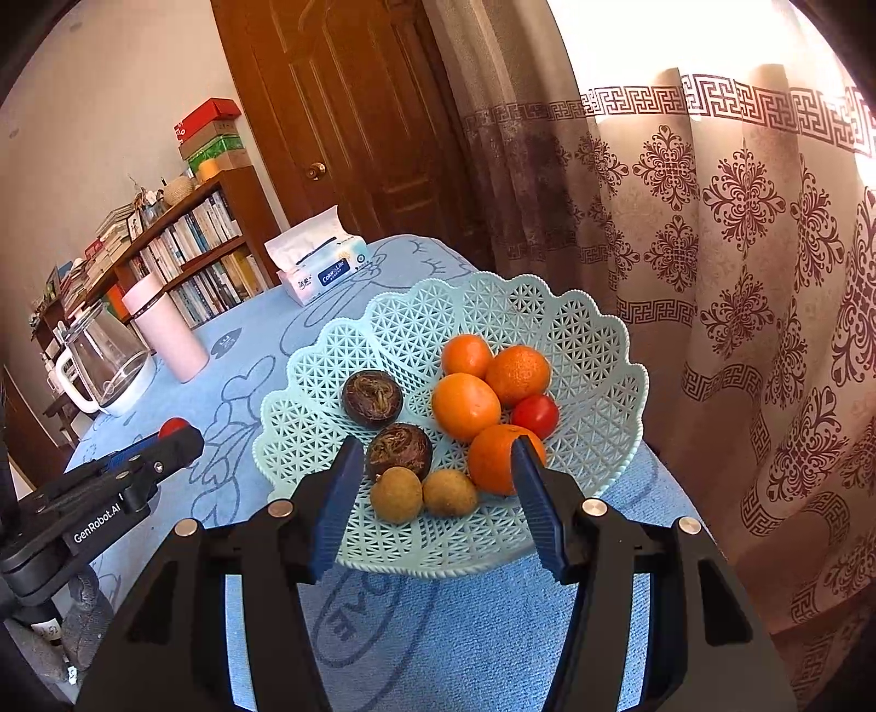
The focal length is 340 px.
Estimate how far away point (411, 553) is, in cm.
12.2
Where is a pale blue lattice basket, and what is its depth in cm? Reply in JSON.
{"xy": [600, 391], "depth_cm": 16.7}
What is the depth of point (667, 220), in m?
0.435
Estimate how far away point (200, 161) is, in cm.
88.9
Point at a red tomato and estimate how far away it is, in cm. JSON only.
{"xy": [536, 414], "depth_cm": 17.3}
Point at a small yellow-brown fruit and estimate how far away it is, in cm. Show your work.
Position in the image: (448, 493)
Edges: (422, 492), (476, 492)
Apparent size = 476 - 422 = 54 px
Actual size: about 2.6 cm
Distance from the camera = focal length * actual size / apparent size = 340 * 2.6 / 54 = 16.4 cm
